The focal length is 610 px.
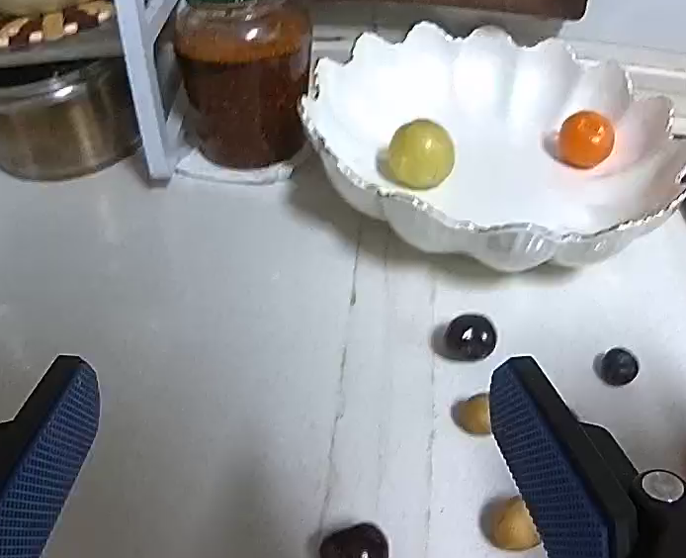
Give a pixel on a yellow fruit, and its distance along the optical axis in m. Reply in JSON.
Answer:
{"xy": [421, 151], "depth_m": 0.402}

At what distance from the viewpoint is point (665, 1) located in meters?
0.47

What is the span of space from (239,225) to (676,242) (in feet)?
1.04

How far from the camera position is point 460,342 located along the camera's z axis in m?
0.32

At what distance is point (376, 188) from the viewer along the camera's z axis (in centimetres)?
33.8

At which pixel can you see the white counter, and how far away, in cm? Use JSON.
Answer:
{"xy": [103, 323], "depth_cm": 34.5}

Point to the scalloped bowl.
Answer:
[645, 214]

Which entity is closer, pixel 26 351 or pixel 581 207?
pixel 26 351

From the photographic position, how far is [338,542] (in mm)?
237

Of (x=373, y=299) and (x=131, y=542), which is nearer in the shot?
(x=131, y=542)

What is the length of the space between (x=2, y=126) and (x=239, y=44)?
19.9 centimetres

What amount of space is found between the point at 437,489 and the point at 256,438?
92 millimetres

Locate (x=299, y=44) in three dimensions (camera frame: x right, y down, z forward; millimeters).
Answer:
(-29, -162, 399)

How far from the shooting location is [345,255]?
38.9cm

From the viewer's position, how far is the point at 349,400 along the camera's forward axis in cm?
31.3

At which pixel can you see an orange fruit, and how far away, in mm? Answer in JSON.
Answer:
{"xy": [584, 137], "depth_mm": 426}

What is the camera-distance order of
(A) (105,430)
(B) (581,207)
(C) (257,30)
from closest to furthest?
1. (A) (105,430)
2. (C) (257,30)
3. (B) (581,207)

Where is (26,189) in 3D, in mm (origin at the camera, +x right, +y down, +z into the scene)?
(-254, -67, 438)

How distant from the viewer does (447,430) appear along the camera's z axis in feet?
0.98

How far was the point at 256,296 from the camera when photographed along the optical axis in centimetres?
36.3

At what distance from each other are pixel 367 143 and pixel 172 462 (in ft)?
0.90
